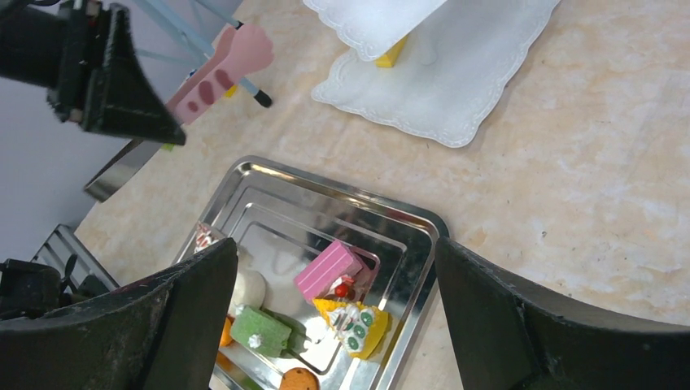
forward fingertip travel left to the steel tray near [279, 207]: 0.211 m
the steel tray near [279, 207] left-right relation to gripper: left
